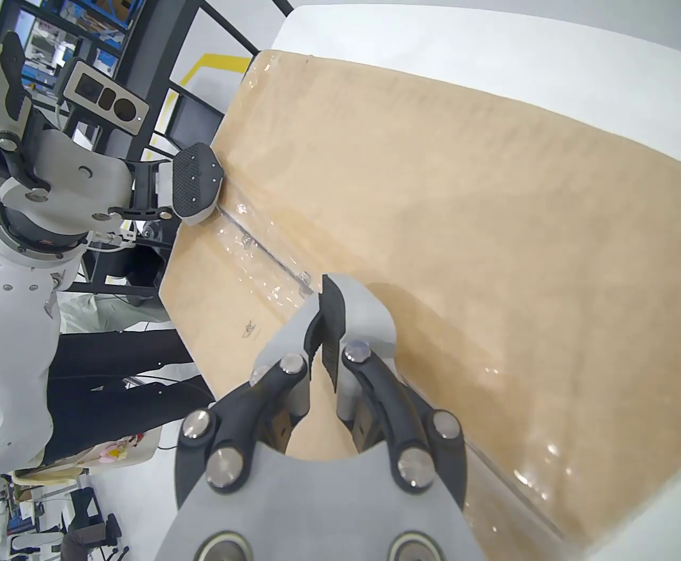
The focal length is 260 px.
Q: Need depth of the point at (x=441, y=217) from the camera. Report lengths in cm. Roughly is fine.
A: Around 11 centimetres.
Q: Does the point at (x=356, y=162) fall at a range of less than 20 centimetres from the camera? Write 1 for yes and 0 for no.
A: 1
Q: Does the point at (x=572, y=116) lie beyond 9.9 centimetres of the camera? Write 1 for yes and 0 for no.
A: 1
Q: How far off is the point at (x=356, y=162) from the point at (x=565, y=381)? Report lengths in cm. Roughly is fine.
A: Around 13 centimetres.
Q: Straight-line distance, the point at (x=441, y=217) to the point at (x=594, y=147)? Report lengths in cm. Roughly is fine.
A: Around 6 centimetres.
Q: Which is the more distant of the point at (x=321, y=28) and the point at (x=565, y=381)?
A: The point at (x=321, y=28).
Q: What's the depth to the point at (x=594, y=147)? Report lengths in cm. Roughly is fine.
A: Around 8 centimetres.
Q: Between the point at (x=434, y=66) and the point at (x=572, y=116), how far is it? Report lengths in cm. Roughly is fine.
A: Around 16 centimetres.
